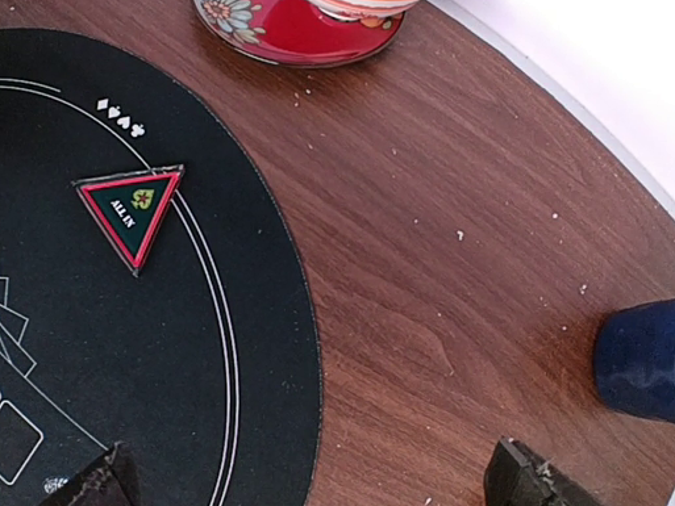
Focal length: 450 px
Operator: How far back from the lens is the red-edged triangle marker seen at x=129, y=210? A rough figure will do.
Robot: about 24 centimetres
Operator: Which is further into the scene, the spot at x=132, y=440 or the spot at x=394, y=191?
Robot: the spot at x=394, y=191
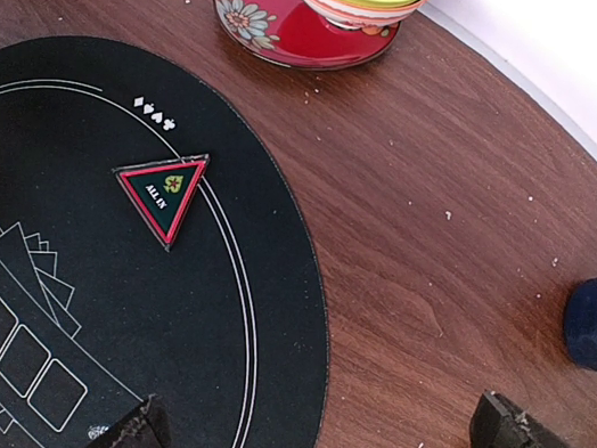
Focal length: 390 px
Operator: How far back from the lens is the spot at x=540, y=326? A rough figure will do.
Robot: about 26 centimetres
Operator: Which is further into the scene, the spot at x=92, y=37 or the spot at x=34, y=285?
Robot: the spot at x=92, y=37
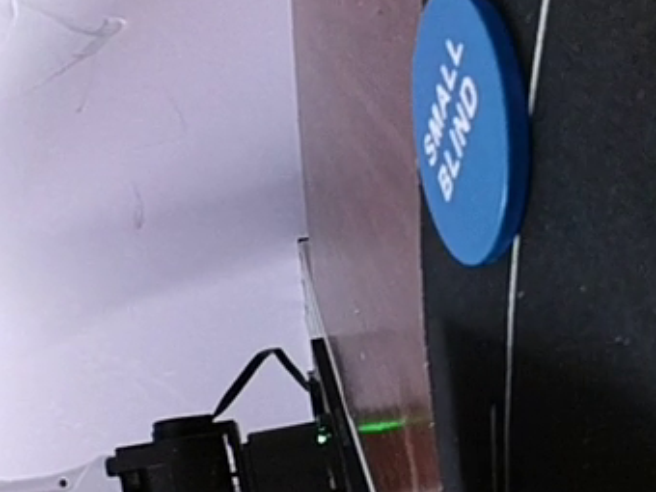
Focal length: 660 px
Operator: How far back from the lens is the spot at x=45, y=290? A rough figure will do.
Robot: about 58 centimetres
Operator: Which is further into the scene, the spot at x=319, y=26 or the blue small-blind disc seen at x=467, y=126?
Robot: the spot at x=319, y=26
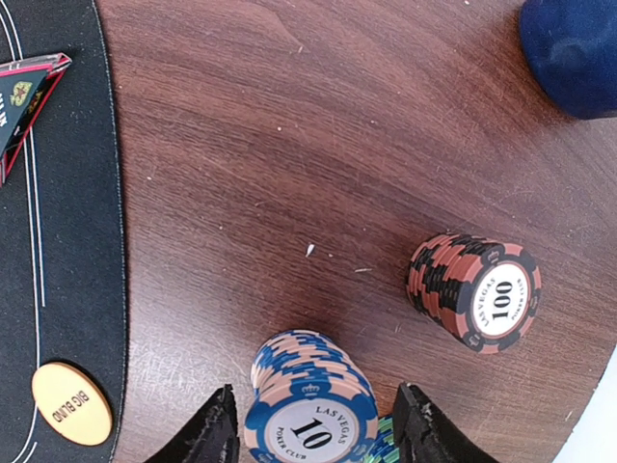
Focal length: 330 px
Operator: How far back from the lens is the dark blue mug seen at x=574, y=49? A rough figure will do.
Robot: about 10 centimetres
